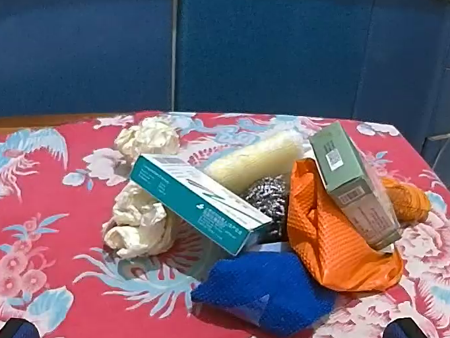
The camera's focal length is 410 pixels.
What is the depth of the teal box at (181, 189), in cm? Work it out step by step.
True size ≈ 9.3 cm
Endpoints: (137, 159), (256, 240)
Apparent size = √((256 − 137)² + (240 − 159)²) = 144 px
Depth = focal length × true size ÷ apparent size = 410 × 9.3 ÷ 144 = 26.5 cm
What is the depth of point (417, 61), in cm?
96.0
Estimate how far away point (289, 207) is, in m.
0.266
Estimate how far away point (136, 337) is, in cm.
23.4
